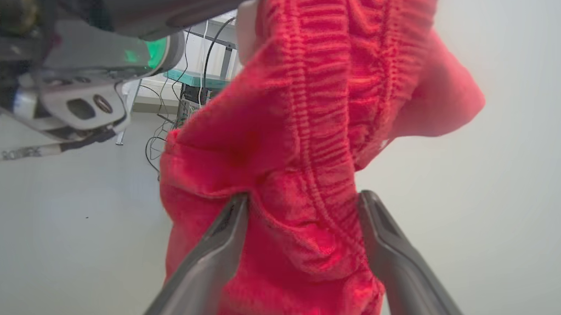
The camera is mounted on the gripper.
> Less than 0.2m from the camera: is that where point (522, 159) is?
No
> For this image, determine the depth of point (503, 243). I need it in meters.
Measured from the camera, point (503, 243) is 0.546m away.
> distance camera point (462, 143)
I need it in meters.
Measured from the camera, point (462, 143) is 0.567m away.
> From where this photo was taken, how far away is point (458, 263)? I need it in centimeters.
Relative to the camera, point (458, 263) sits at a depth of 59.9cm.
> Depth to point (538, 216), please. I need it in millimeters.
The distance from the camera to point (538, 216) is 508mm.
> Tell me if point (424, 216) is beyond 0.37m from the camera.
Yes
